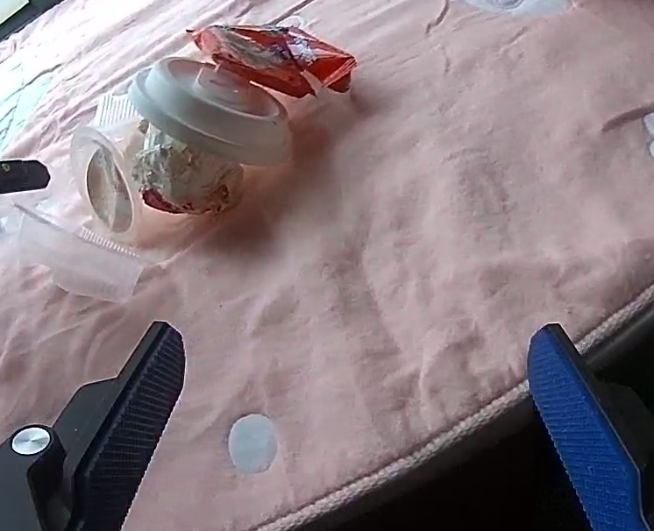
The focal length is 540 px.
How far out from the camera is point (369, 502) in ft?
0.614

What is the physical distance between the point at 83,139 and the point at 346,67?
0.505ft

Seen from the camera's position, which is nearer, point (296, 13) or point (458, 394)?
point (458, 394)

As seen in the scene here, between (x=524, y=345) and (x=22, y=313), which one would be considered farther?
(x=22, y=313)

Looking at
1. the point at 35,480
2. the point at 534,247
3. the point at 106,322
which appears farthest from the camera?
the point at 106,322

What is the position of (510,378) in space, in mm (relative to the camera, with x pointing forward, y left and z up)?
(187, -66, -42)

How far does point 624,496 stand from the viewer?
67 millimetres

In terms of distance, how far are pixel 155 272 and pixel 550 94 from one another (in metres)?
0.229

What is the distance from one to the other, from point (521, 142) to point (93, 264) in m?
0.230

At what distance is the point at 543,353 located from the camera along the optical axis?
0.360 feet

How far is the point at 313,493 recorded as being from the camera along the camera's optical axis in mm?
190

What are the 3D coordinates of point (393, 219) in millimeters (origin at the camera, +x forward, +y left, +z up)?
(245, -30, 21)

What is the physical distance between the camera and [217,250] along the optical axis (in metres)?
0.273

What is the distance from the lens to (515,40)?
0.286m

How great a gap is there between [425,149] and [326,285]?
86 millimetres

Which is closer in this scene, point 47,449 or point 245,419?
point 47,449

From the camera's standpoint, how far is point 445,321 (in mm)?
208

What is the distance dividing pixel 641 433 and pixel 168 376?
0.297 feet

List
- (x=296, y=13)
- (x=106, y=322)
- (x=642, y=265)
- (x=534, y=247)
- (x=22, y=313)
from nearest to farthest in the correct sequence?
(x=642, y=265)
(x=534, y=247)
(x=106, y=322)
(x=22, y=313)
(x=296, y=13)

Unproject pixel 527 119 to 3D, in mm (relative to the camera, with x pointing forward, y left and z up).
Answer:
(249, -100, 71)

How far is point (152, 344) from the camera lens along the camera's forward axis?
105 millimetres

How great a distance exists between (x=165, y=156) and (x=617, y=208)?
0.204 m

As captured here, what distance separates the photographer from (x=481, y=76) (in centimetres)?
27.7
